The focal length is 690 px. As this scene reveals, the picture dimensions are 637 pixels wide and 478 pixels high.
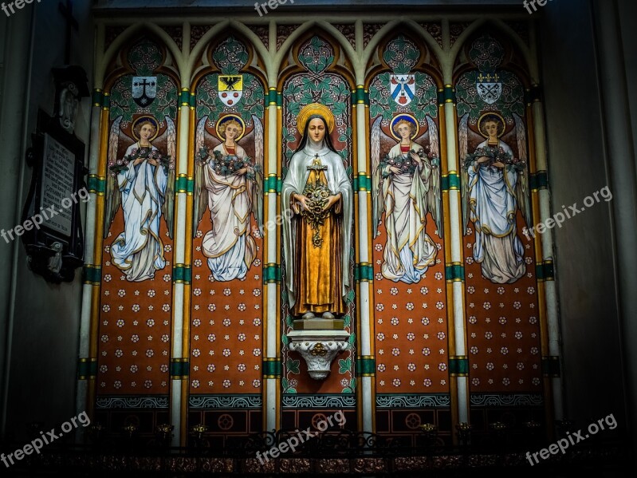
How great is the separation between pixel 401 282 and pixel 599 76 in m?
3.34

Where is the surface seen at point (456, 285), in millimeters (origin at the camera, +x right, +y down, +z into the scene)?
(1754, 588, 8728)

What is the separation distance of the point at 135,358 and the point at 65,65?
11.9 ft

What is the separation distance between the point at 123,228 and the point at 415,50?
4617 mm

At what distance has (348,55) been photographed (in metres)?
9.33

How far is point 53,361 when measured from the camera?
777 cm

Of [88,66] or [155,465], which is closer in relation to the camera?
[155,465]

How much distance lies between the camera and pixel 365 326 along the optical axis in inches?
339

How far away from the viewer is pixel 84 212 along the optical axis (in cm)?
883

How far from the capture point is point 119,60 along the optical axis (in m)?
9.36

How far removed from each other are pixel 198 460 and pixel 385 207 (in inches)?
158

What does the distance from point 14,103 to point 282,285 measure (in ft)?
12.3

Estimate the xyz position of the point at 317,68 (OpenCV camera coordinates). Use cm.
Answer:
(-1, -234, 939)

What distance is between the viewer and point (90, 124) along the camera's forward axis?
9.08m

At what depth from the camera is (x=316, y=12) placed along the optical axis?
367 inches

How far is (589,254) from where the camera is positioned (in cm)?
764

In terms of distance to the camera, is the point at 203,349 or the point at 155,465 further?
the point at 203,349

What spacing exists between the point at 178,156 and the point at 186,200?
610mm

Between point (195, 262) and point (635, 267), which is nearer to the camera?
point (635, 267)

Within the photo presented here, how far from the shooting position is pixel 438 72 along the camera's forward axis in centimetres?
934

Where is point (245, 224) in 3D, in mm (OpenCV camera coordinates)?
(-947, -187, 8953)
